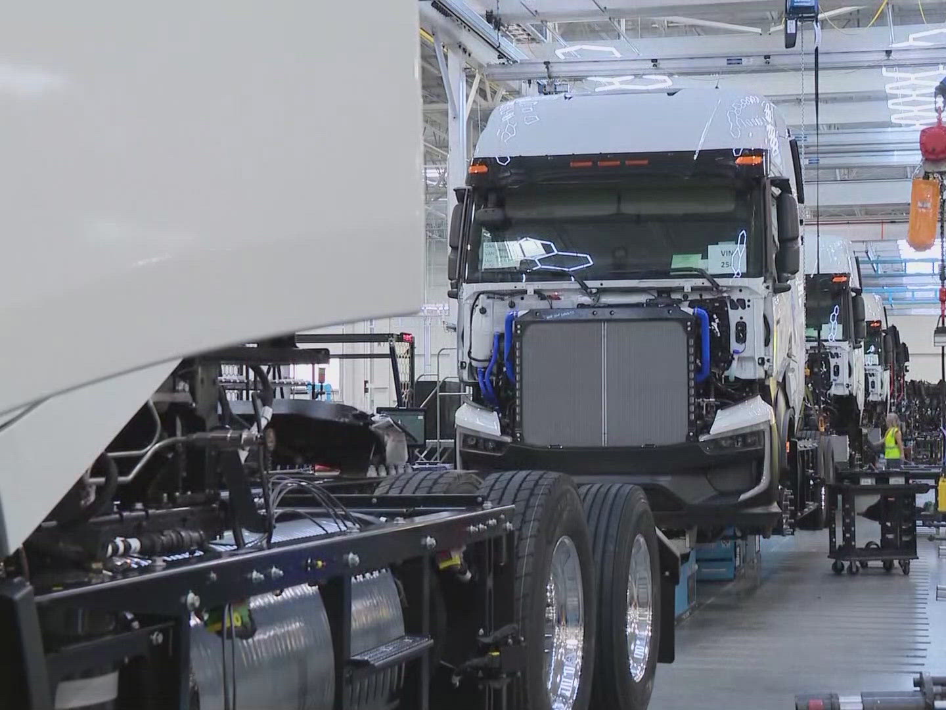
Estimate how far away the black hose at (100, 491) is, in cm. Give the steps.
Edges: (114, 459), (61, 523)
Real size ≈ 13.9 cm
Size in the image = √((114 - 61)² + (523 - 459)²) = 83 px
Focal length ≈ 1260 px
Distance from the camera = focal length · real size / size in the image = 1260 · 13.9 / 83 = 211.0 cm
